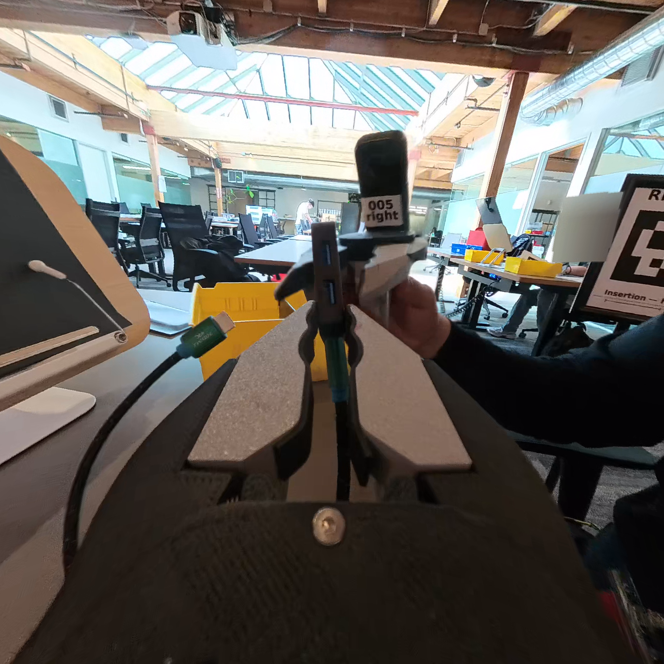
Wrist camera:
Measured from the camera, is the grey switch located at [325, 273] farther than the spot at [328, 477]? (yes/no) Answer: no
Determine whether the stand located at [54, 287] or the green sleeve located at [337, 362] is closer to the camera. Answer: green sleeve
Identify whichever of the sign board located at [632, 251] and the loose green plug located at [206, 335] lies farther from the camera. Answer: sign board
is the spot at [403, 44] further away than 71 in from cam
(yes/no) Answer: yes
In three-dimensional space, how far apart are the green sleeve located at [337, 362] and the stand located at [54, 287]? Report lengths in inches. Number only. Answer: 11.5
